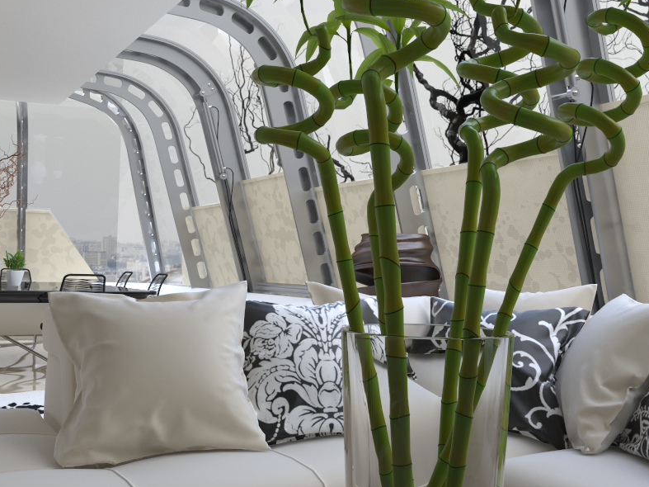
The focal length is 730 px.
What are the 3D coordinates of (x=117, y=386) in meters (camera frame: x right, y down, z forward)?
(-0.57, 0.39, 2.03)

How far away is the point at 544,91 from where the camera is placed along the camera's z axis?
13.8 ft

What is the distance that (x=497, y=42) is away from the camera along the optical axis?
4424 millimetres

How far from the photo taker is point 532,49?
0.71m

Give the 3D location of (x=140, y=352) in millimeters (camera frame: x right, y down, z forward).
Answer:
(-515, 305, 2077)

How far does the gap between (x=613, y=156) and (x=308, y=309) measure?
1.70 metres

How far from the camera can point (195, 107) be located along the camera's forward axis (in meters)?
8.47

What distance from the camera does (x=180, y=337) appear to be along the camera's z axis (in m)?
2.13

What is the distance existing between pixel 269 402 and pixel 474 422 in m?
1.52

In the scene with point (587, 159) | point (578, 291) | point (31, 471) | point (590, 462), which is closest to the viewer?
point (31, 471)

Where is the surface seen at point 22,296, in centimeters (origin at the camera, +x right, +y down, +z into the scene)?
(-257, 45, 635)

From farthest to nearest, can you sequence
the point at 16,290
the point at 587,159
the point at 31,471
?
the point at 16,290 > the point at 587,159 > the point at 31,471

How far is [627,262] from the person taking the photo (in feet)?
13.0

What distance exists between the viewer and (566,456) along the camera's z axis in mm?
2059

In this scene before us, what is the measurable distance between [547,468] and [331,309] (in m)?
0.86

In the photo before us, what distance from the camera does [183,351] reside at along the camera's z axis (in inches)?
82.8

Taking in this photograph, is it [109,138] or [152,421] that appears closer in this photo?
[152,421]

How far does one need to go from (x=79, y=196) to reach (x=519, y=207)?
7.60 m

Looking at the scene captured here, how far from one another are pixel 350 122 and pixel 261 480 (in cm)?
442

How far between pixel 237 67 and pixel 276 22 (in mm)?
1106

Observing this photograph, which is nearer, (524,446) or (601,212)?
(524,446)

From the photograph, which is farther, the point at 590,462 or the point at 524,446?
the point at 524,446

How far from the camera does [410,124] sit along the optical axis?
5249mm
